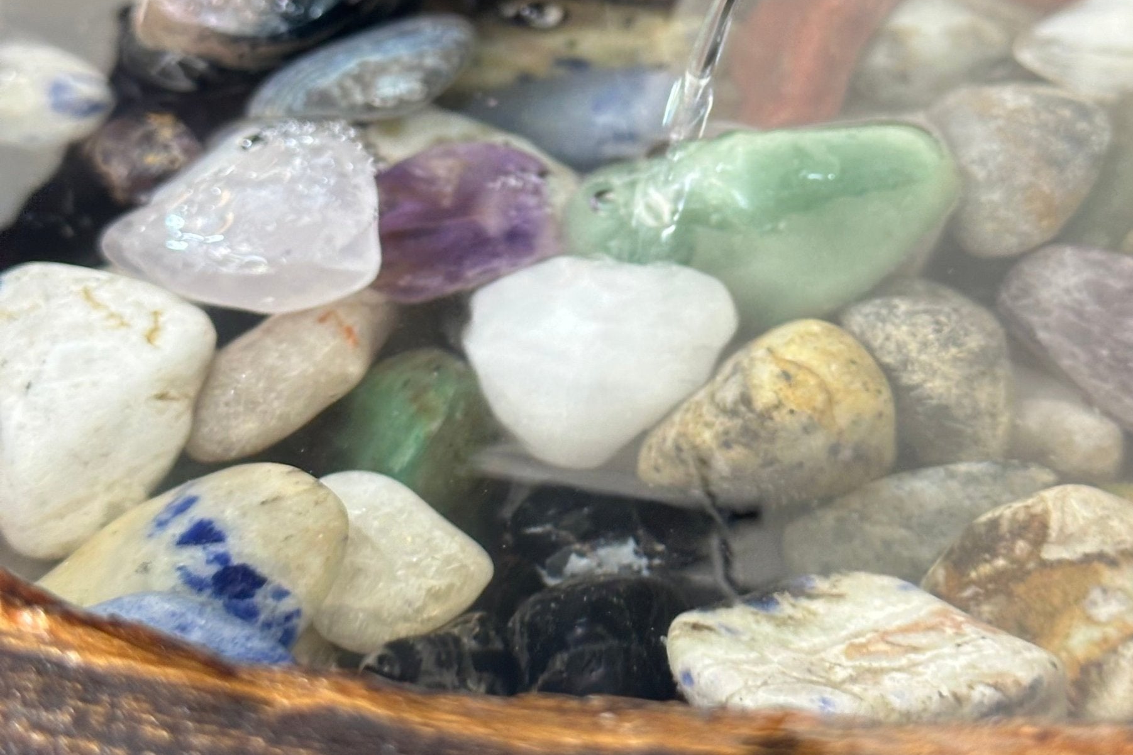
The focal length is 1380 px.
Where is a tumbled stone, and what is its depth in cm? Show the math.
Position in the image: (859, 654)
Opposite edges: (666, 639), (1060, 674)
Size in the image = √((1060 − 666)² + (674 − 639)²) = 396 px
Real size ≈ 2.6 cm
Distance = focal length × real size ÷ size in the image = 1380 × 2.6 ÷ 396 = 9.1 cm
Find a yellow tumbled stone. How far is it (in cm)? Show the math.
Position in the image: (781, 422)
Opposite edges: (639, 469), (889, 386)
Size in the image = √((889 − 639)² + (469 − 386)²) = 263 px
Real size ≈ 2.0 cm
Distance = focal length × real size ÷ size in the image = 1380 × 2.0 ÷ 263 = 10.5 cm
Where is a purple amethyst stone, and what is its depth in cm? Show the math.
Position in the image: (463, 219)
Opposite edges: (381, 253), (550, 183)
Size in the image = √((550 − 381)² + (253 − 183)²) = 183 px
Real size ≈ 1.6 cm
Distance = focal length × real size ÷ size in the image = 1380 × 1.6 ÷ 183 = 12.1 cm
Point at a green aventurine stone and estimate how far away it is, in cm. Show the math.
Position in the image: (776, 212)
Opposite edges: (564, 227), (954, 200)
Size in the image = √((954 − 564)² + (227 − 200)²) = 391 px
Real size ≈ 3.3 cm
Distance = focal length × real size ÷ size in the image = 1380 × 3.3 ÷ 391 = 11.6 cm
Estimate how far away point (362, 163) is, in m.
0.12
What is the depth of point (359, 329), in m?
0.11
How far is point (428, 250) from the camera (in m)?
0.12
